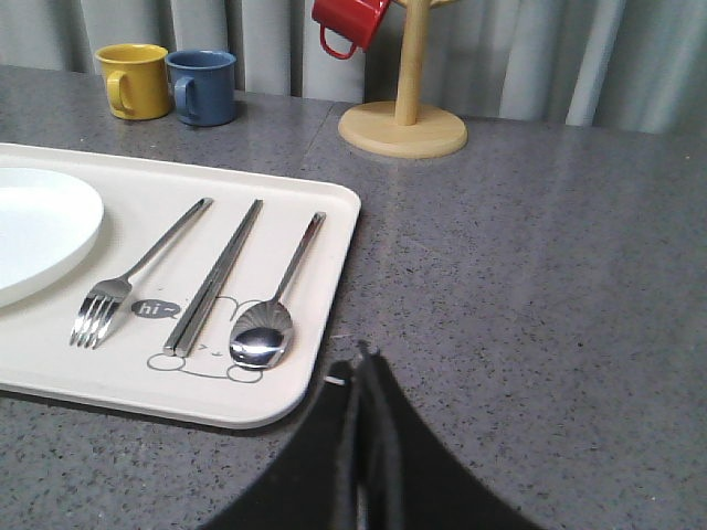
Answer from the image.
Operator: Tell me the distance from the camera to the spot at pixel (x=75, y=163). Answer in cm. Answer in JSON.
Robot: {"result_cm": 51.5}
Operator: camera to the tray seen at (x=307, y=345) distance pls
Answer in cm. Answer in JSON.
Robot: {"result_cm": 33.5}
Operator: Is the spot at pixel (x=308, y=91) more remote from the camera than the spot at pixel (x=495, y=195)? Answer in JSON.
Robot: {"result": true}
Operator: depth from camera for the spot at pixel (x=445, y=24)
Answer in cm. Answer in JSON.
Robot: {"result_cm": 66.2}
